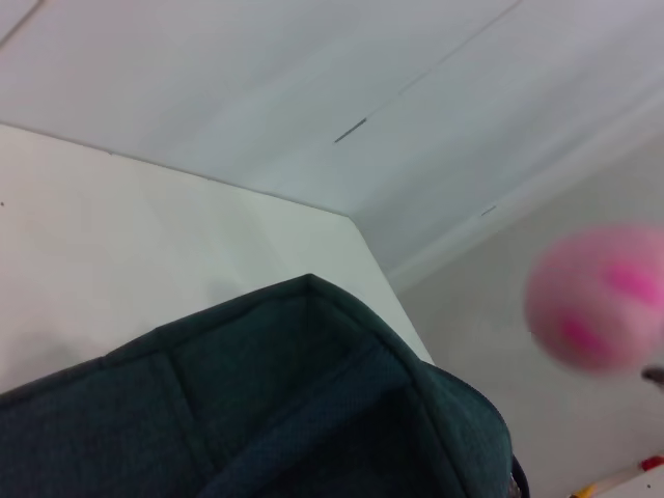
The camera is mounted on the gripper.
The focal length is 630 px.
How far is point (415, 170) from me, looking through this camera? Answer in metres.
0.873

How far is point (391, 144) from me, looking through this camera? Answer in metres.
0.758

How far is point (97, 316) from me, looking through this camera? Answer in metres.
0.401

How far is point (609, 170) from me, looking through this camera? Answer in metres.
1.343

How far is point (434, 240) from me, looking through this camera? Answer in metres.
1.251

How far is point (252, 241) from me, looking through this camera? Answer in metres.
0.633

